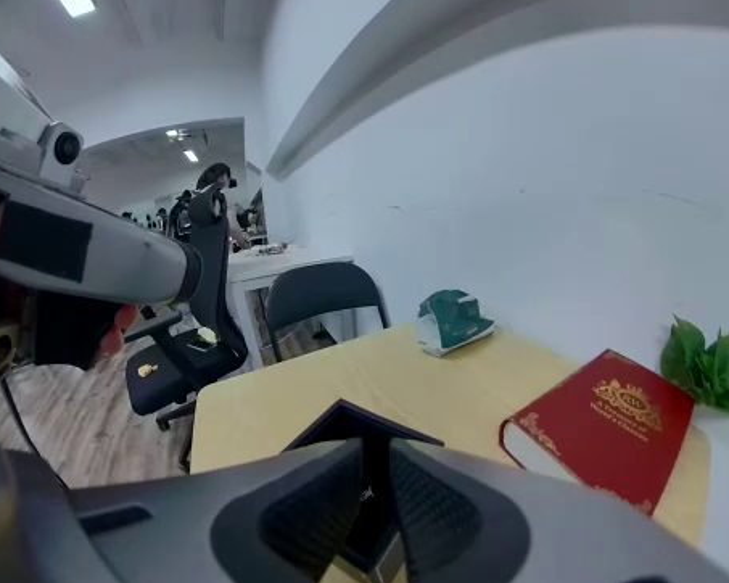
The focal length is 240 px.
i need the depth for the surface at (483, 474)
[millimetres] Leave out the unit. 59
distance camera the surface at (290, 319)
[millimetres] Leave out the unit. 836
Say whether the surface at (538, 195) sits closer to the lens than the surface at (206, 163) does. yes
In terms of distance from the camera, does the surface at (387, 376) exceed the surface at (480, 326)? no
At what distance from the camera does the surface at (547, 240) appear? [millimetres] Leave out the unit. 385
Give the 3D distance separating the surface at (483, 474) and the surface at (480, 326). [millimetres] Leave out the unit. 433
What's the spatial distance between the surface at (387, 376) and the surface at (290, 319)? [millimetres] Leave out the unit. 542
